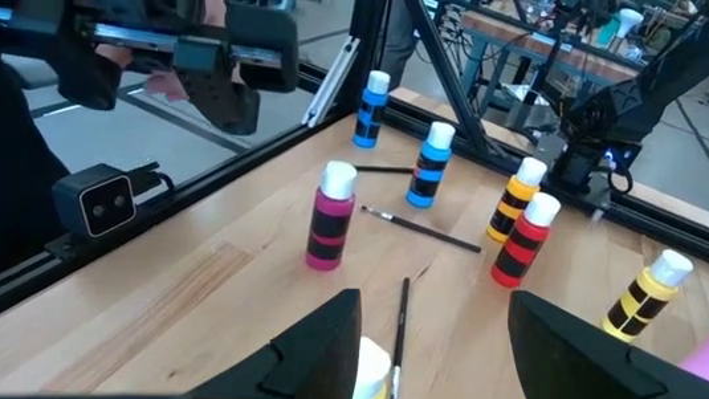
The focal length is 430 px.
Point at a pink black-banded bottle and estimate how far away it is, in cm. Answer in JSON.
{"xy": [335, 192], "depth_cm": 35.2}
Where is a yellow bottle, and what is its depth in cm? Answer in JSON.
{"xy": [524, 184], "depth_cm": 46.3}
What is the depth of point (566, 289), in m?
0.468
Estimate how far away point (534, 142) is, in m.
0.759
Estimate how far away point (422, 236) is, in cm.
47.8
